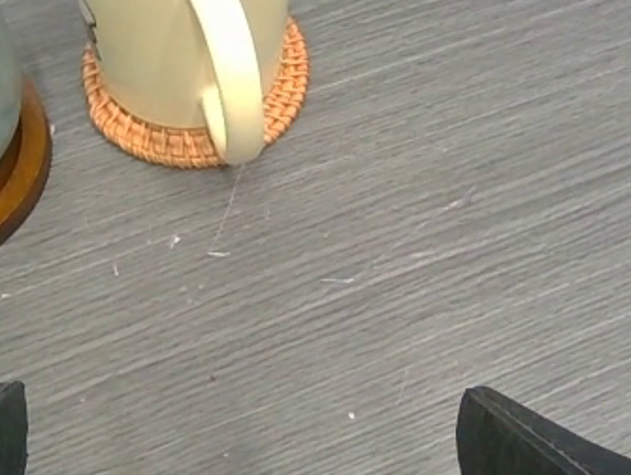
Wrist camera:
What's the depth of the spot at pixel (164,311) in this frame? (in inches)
11 inches
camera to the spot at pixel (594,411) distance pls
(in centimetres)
28 centimetres
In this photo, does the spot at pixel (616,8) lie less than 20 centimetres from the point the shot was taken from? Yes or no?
No
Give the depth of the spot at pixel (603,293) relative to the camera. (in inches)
12 inches
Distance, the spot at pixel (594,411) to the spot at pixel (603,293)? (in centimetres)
5 centimetres
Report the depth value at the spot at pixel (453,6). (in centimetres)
35 centimetres
